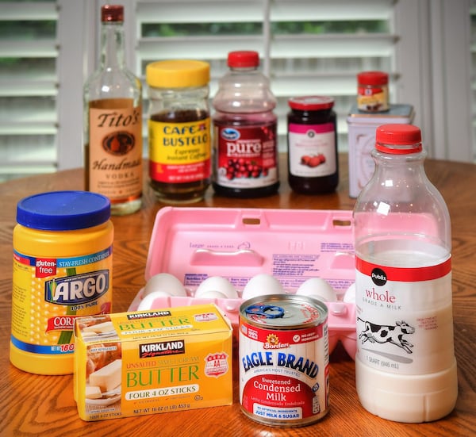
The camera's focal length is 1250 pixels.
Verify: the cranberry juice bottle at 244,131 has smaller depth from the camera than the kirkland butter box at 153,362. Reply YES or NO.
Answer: NO
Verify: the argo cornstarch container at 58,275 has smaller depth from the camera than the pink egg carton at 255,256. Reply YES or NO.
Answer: YES
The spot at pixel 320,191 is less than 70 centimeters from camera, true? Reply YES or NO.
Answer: NO
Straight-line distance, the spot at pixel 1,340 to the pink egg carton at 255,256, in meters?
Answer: 0.292 meters
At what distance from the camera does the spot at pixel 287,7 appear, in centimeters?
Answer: 226.4 centimeters
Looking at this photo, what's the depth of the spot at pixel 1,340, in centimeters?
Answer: 119.9 centimeters
